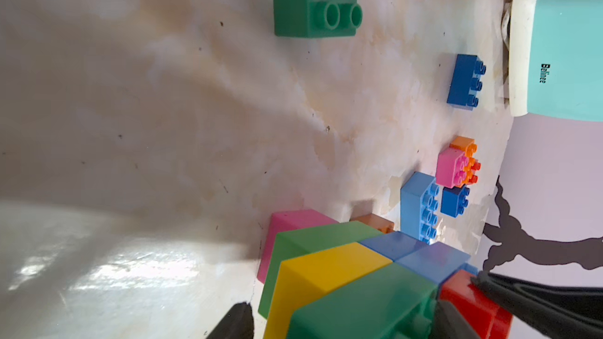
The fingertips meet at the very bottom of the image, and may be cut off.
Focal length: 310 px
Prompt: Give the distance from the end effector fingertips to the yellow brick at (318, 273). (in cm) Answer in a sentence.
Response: Measured at the fingertips, my distance to the yellow brick at (318, 273) is 1.5 centimeters.

